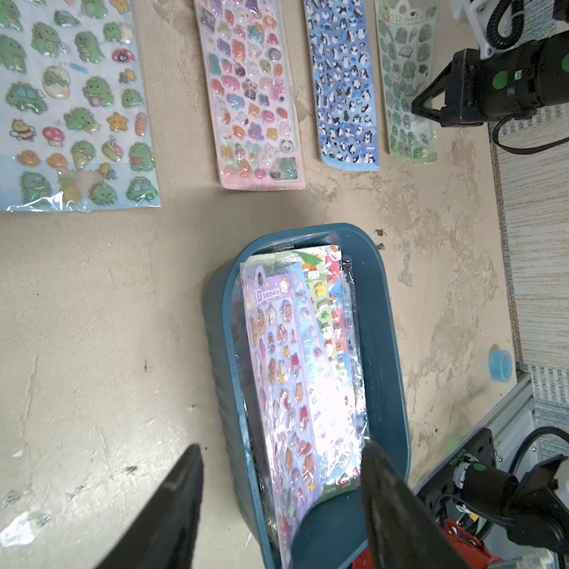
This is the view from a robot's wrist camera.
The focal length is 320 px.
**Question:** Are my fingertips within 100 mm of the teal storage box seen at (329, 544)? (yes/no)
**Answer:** No

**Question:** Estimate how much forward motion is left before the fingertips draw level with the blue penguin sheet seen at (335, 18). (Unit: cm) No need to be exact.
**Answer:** 37 cm

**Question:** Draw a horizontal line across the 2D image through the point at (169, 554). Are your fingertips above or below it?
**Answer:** Above

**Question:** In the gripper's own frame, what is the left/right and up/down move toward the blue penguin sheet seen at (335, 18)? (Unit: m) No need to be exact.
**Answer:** 0.06 m to the right; 0.17 m up

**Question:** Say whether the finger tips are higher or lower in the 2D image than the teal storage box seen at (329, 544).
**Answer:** Higher

